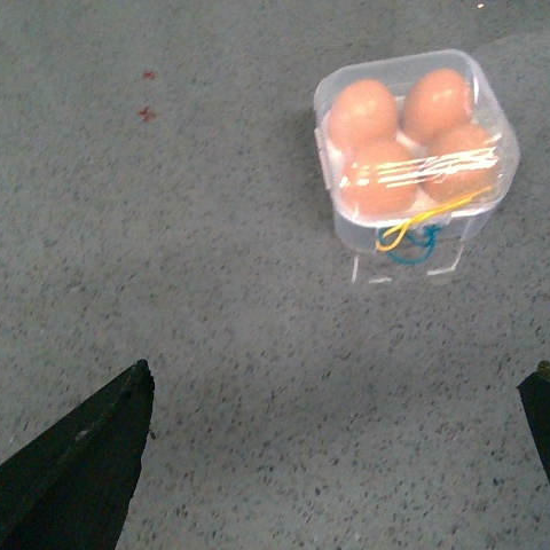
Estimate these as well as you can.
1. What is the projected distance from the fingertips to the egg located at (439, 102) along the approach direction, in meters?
0.195 m
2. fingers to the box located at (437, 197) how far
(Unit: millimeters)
170 mm
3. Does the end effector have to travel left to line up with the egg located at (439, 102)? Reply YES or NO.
NO
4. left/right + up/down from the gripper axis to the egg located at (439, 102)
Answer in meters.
right by 0.073 m; up by 0.029 m
